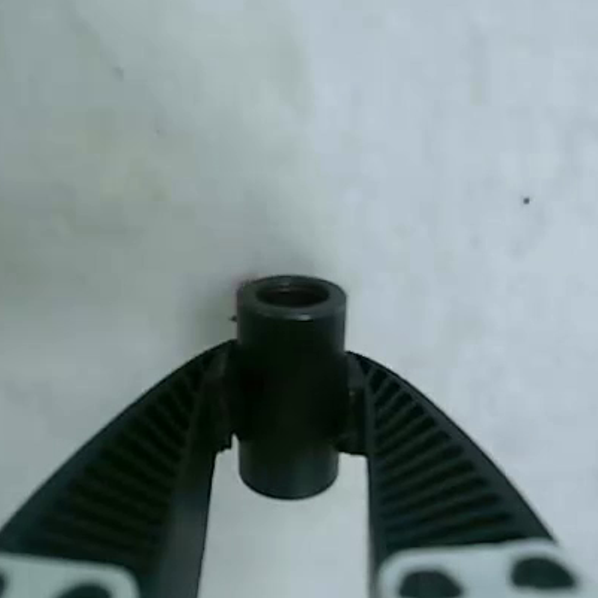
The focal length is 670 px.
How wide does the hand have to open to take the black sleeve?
Just about 19 millimeters.

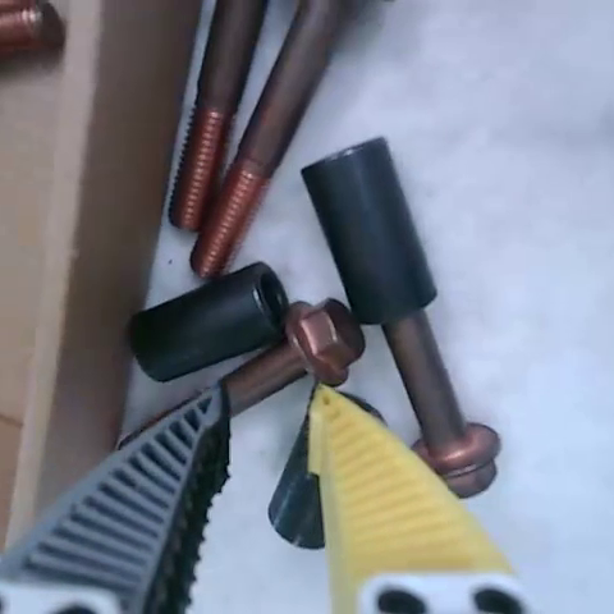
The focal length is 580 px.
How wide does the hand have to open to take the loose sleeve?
Just about 19 millimeters.

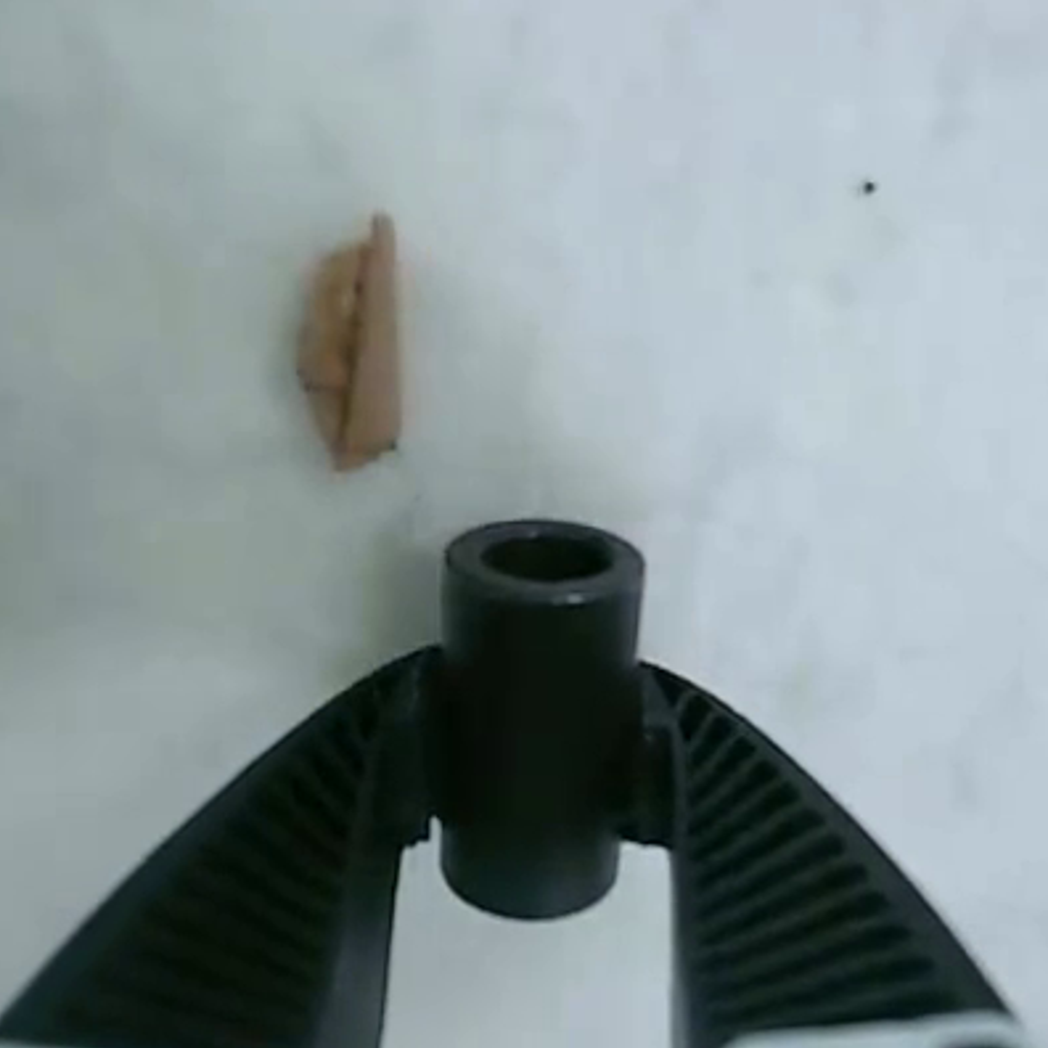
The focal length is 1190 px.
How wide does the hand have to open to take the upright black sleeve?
Just about 22 millimeters.

